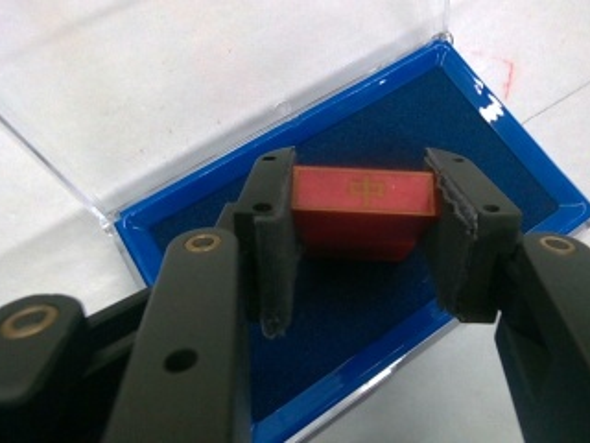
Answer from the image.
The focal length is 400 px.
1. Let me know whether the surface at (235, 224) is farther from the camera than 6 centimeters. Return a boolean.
True
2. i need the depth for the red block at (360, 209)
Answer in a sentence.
The estimated depth of the red block at (360, 209) from the camera is 9.6 centimeters.
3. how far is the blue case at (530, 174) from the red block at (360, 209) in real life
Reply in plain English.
Straight-line distance, the red block at (360, 209) to the blue case at (530, 174): 7.1 centimeters.
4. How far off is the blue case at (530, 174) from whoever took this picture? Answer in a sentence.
The blue case at (530, 174) sits 12.7 centimeters from the camera.
